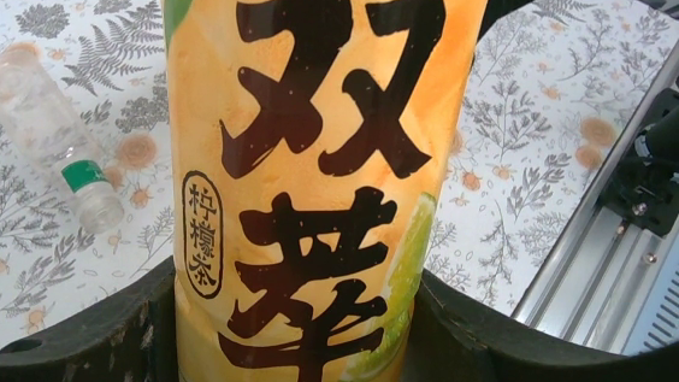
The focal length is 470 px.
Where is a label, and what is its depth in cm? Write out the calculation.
Position in the image: (81, 172)
Opposite edges: (66, 180), (99, 169)
Size in pixels = √((99 − 66)² + (180 − 169)²) = 35 px
Actual size ≈ 2.9 cm
Depth = focal length × actual size ÷ size in pixels = 470 × 2.9 ÷ 35 = 38.9 cm
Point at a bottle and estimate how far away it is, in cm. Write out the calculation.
Position in the image: (37, 117)
Opposite edges: (29, 158), (82, 122)
Size in pixels = √((82 − 29)² + (158 − 122)²) = 64 px
Actual size ≈ 6.3 cm
Depth = focal length × actual size ÷ size in pixels = 470 × 6.3 ÷ 64 = 46.3 cm
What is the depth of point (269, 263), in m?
0.079
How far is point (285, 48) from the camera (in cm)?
6.6
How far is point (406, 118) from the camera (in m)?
0.074
